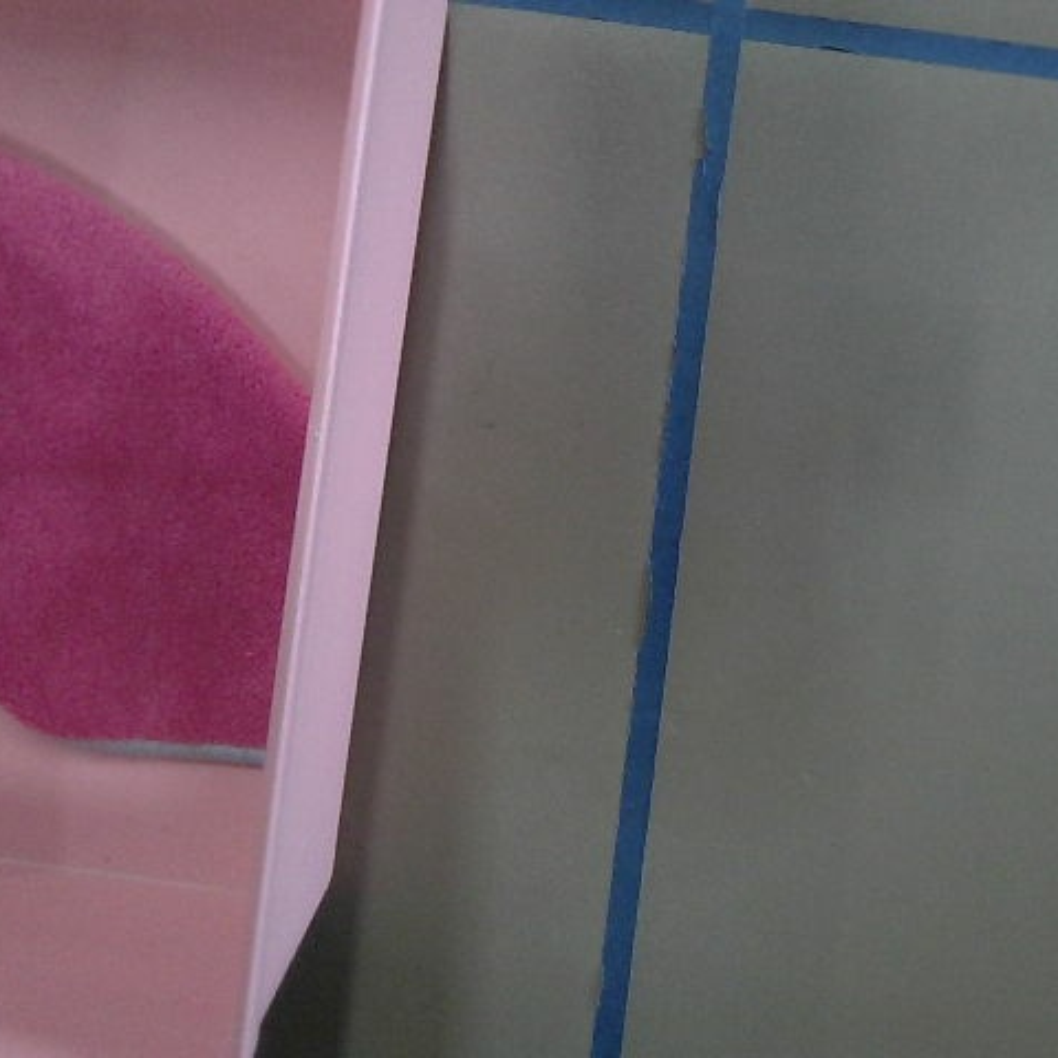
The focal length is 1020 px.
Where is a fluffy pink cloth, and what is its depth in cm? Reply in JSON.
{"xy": [128, 428], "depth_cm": 32.7}
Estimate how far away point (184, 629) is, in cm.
33.0
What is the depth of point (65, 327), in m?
0.325
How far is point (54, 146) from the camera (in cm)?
32.3
